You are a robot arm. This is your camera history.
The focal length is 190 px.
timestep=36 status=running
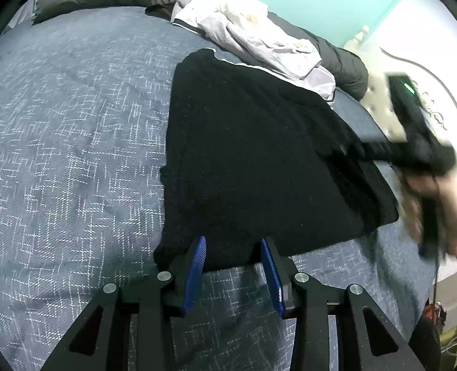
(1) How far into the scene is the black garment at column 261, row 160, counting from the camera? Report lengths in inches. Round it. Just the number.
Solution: 7
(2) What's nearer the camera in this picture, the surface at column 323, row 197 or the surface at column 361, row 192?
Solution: surface at column 323, row 197
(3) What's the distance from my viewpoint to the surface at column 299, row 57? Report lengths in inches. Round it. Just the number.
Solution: 17
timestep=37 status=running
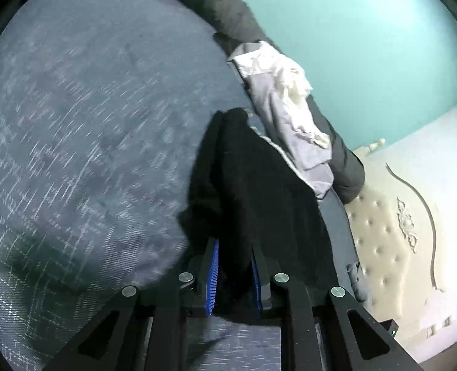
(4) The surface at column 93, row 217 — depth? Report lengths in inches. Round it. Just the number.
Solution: 4
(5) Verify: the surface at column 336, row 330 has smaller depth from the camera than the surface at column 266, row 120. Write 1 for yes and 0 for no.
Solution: 1
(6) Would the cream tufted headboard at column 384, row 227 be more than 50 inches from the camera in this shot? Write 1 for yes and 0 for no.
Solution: 0
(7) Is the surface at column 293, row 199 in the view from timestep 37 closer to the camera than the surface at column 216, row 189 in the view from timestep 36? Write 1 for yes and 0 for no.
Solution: 0
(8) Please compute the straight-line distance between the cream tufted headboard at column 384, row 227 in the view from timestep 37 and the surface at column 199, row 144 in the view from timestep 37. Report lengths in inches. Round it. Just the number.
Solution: 47
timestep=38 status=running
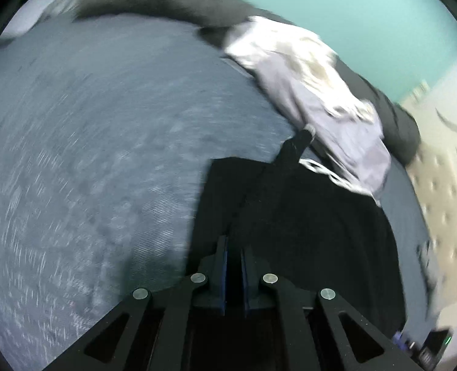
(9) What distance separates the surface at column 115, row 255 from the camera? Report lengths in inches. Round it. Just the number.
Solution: 5
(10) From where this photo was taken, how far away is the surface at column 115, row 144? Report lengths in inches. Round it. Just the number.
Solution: 6
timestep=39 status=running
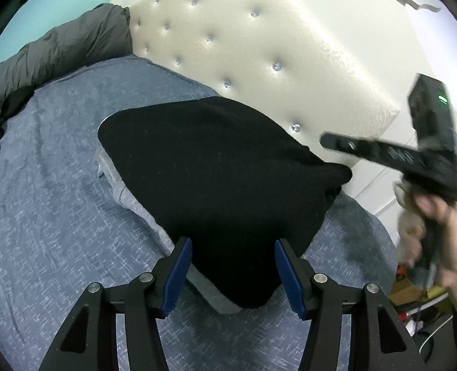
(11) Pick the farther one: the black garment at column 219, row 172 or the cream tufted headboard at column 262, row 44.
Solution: cream tufted headboard
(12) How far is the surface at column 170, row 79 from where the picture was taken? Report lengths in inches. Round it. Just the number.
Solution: 18
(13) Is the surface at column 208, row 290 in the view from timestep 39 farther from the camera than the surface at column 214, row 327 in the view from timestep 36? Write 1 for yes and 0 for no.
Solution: 1
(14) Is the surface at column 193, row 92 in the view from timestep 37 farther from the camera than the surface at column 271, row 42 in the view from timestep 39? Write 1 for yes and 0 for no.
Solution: 0
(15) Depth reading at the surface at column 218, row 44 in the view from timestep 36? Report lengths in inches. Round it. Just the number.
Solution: 15
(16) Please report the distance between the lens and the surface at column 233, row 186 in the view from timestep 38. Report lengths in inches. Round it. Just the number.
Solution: 7
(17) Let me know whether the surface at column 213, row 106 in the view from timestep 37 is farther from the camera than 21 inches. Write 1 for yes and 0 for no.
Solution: 0
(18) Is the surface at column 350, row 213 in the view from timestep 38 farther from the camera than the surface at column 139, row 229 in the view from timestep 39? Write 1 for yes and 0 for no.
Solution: 1
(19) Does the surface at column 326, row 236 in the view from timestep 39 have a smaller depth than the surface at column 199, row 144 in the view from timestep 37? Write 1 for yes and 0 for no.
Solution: 0
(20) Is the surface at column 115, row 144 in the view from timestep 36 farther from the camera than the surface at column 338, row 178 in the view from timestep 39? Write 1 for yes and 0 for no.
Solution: 0
